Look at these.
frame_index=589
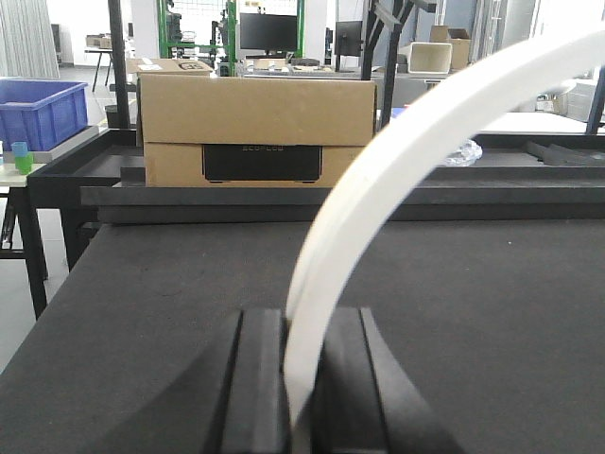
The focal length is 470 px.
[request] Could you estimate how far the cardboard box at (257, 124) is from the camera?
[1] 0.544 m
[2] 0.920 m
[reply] 2
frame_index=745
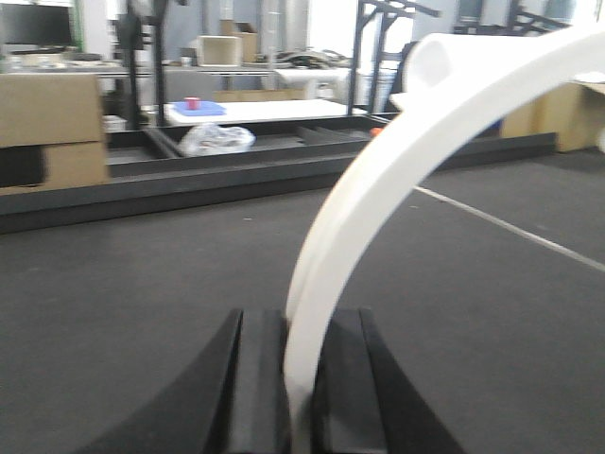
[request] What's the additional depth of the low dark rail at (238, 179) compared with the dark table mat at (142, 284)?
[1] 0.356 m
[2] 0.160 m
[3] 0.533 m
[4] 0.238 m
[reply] 1
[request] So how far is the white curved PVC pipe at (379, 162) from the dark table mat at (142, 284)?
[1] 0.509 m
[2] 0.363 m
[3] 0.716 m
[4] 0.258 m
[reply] 3
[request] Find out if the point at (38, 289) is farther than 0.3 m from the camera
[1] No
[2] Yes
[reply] 2
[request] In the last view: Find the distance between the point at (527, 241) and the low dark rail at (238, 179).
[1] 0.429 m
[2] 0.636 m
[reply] 2
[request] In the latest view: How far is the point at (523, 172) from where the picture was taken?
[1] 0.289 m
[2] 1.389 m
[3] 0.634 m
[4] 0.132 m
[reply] 2
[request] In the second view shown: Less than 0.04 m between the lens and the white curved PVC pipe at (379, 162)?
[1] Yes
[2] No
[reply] 2
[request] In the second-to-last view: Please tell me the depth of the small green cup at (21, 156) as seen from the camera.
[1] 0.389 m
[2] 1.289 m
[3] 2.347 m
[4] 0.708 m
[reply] 2
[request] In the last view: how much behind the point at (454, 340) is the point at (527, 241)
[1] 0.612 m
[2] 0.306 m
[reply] 2
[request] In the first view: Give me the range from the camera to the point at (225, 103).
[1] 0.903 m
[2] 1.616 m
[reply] 1
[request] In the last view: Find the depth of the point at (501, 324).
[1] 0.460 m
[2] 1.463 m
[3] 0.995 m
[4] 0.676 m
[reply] 4
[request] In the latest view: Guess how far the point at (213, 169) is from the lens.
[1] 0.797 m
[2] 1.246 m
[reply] 2
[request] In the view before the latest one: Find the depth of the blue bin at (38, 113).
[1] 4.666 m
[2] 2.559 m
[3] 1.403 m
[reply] 3
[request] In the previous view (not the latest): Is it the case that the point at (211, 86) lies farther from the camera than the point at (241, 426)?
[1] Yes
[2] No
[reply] 1
